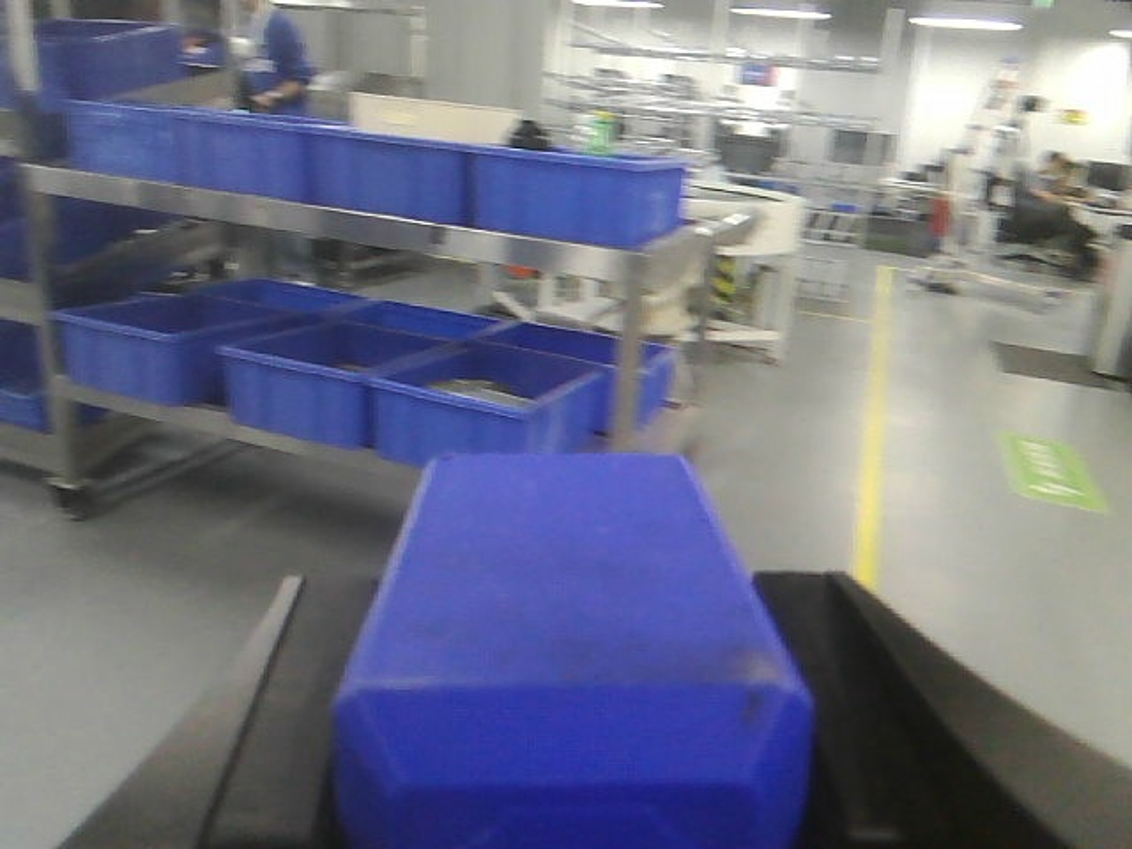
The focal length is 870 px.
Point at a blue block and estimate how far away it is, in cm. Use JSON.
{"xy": [566, 637], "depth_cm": 8.6}
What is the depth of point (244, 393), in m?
1.977
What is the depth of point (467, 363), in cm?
215.0
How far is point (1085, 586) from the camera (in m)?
2.460
